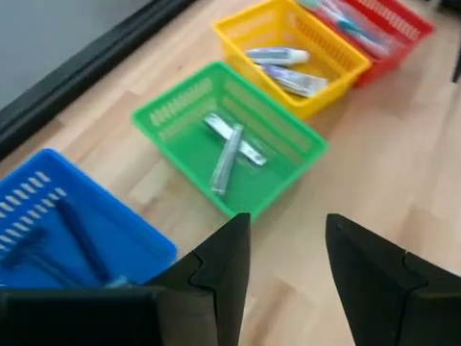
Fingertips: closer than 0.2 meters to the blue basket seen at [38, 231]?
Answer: No
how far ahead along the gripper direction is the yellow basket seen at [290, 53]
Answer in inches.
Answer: About 13 inches
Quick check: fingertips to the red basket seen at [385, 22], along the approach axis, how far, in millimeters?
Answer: About 372 millimeters
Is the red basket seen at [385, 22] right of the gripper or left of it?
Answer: Right
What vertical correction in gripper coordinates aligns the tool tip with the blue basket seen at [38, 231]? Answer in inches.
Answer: Down by 3 inches
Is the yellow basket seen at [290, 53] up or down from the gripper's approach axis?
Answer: Up
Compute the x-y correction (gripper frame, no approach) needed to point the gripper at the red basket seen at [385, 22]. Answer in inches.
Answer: Right by 6 inches, then up by 4 inches
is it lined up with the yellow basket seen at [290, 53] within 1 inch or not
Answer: No
